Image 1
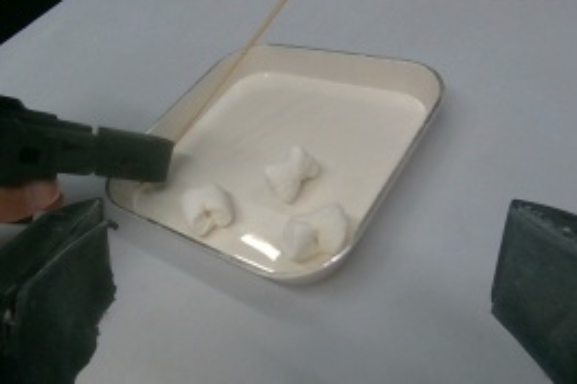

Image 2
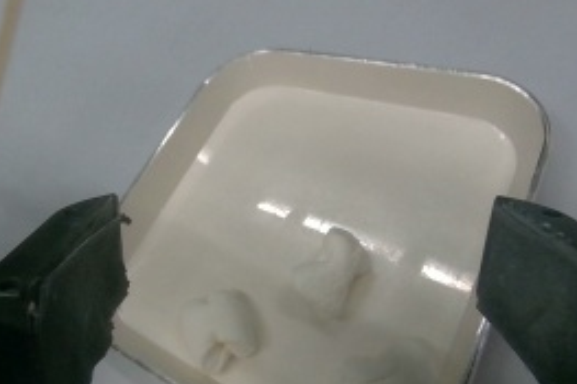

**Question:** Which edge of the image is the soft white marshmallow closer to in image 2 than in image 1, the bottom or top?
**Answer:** bottom

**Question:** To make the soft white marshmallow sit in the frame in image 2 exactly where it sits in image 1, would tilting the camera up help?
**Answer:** no

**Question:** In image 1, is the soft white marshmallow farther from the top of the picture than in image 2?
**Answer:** no

